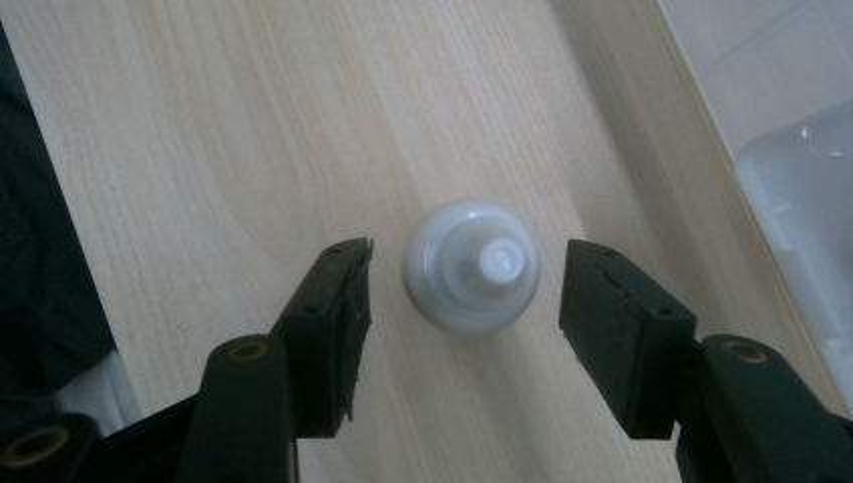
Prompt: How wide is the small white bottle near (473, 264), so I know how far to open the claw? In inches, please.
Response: 1.7

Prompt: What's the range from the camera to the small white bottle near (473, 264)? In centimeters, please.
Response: 12.9

